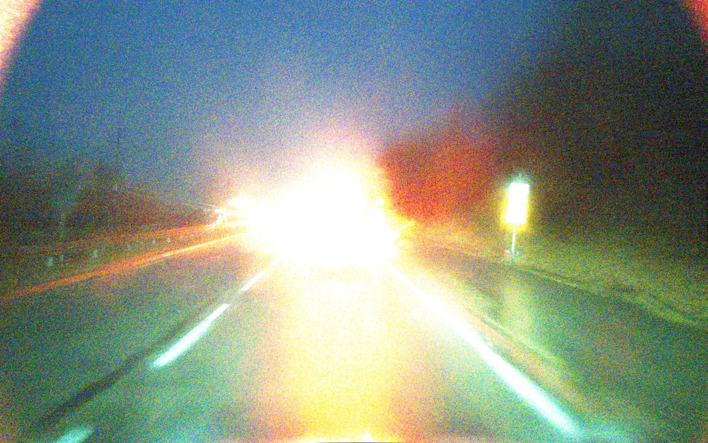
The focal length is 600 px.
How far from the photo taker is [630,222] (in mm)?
16791

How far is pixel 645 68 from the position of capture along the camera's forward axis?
60.8 feet

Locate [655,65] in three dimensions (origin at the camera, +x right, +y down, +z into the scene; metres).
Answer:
(8.09, -3.97, 16.30)

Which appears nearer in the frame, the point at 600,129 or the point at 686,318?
the point at 686,318

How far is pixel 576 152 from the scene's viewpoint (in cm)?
1989

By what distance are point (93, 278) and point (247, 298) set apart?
15.5 feet

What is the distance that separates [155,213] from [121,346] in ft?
185

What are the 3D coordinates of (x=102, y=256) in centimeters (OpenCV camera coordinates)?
(-700, 99, 1620)

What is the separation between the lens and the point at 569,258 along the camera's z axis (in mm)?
16937

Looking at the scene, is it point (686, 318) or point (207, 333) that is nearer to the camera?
point (207, 333)

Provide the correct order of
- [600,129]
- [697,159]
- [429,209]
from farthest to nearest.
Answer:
[429,209]
[600,129]
[697,159]

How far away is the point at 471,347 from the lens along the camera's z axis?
6.90m

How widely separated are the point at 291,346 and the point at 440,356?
5.71 ft

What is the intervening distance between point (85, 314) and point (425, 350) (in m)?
5.10

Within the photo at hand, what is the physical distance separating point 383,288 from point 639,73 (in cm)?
1270

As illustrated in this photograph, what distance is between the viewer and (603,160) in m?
19.1

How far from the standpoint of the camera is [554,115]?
20.7m

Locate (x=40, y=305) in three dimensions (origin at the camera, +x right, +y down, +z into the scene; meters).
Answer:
(-4.96, 1.29, 9.24)

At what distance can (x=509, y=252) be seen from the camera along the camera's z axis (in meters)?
19.8

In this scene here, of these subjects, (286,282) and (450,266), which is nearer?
(286,282)

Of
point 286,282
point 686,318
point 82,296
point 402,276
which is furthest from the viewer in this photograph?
point 402,276

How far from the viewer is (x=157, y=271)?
14.9 metres

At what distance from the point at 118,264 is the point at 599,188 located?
568 inches
